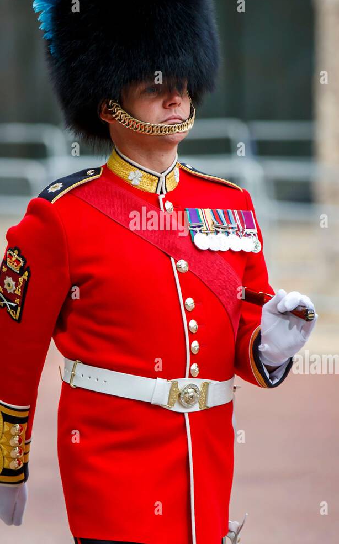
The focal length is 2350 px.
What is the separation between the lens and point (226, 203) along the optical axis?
6.22 metres

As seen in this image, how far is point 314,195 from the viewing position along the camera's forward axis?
2089 cm

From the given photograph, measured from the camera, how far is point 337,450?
12.5 meters

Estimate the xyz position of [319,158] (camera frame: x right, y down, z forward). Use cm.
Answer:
(128, -96, 2003)

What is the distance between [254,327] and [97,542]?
0.75 metres

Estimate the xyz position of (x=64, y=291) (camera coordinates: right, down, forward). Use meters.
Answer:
(-0.25, 0.05, 5.69)

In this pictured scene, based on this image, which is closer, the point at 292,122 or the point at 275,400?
the point at 275,400

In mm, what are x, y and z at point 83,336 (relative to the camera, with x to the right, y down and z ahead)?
(-210, 157, 5735)

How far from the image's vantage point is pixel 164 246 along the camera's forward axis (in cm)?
581

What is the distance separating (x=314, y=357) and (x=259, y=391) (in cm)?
113

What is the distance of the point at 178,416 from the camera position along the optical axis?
18.8 ft

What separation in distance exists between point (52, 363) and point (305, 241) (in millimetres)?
4399

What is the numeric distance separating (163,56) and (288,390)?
9.19 meters

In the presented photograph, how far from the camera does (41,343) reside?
5731 millimetres

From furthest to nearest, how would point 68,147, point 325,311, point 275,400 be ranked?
point 68,147 > point 325,311 > point 275,400

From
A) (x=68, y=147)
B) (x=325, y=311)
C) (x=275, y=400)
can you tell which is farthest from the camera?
(x=68, y=147)

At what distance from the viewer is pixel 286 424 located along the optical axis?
1347 centimetres

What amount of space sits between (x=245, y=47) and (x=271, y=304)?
86.9 feet

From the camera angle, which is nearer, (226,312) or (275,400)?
(226,312)

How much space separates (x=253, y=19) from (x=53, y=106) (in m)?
3.30

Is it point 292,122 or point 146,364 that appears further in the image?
point 292,122

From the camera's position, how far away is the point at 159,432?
5700 mm

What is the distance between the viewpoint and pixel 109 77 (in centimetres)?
583
